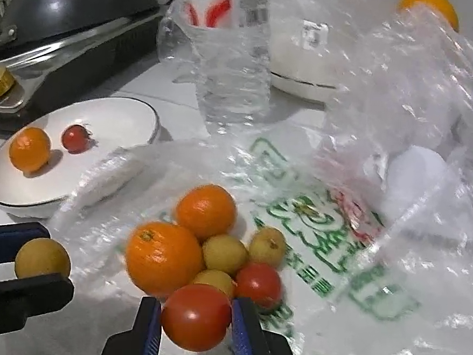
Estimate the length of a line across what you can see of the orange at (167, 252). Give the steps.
Actual size ~ 4.3 cm
Endpoints: (128, 275), (194, 237)
Size in pixels = sqrt((194 - 128)**2 + (275 - 237)**2) = 76 px
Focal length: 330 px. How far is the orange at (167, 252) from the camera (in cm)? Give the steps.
Distance from the camera = focal length * actual size / size in pixels = 330 * 4.3 / 76 = 18.7 cm
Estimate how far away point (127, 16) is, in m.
0.442
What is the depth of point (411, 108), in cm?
17.2
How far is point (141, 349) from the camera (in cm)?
8.8
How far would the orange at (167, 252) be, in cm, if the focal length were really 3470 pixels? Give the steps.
Distance from the camera = focal length * actual size / size in pixels = 3470 * 4.3 / 76 = 196.3 cm
